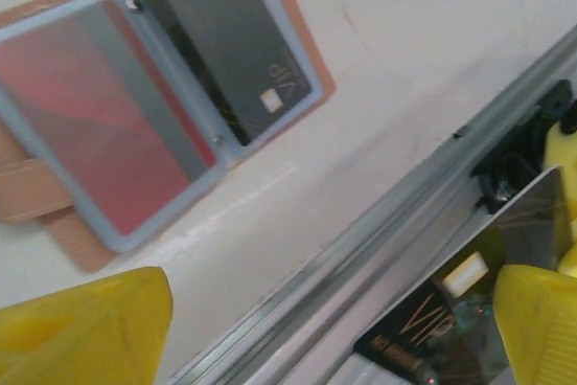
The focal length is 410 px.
[request] Would a 200 mm advance of the TCP along its approach vector fall short of the dark card located at (212,13)? Write 1 for yes and 0 for no.
[reply] 0
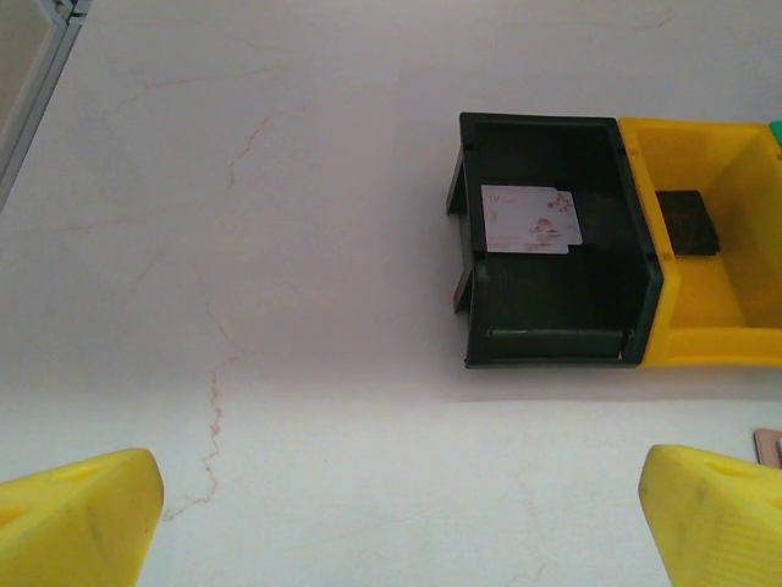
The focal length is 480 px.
[request] Would a 100 mm advance of the TCP along its approach vector fall short of the white credit card? Write 1 for yes and 0 for no.
[reply] 1
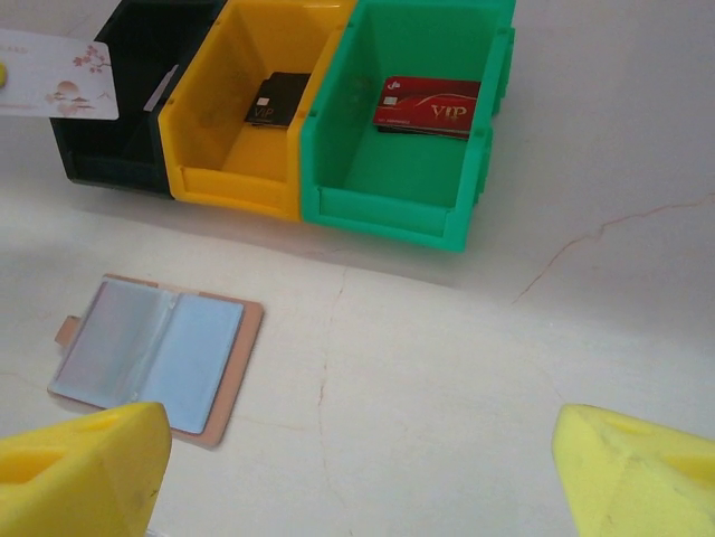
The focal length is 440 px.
[request] Would a 200 mm advance of the TCP along its approach vector fall short of the yellow bin located at (225,161)? Write 1 for yes and 0 for no.
[reply] 1
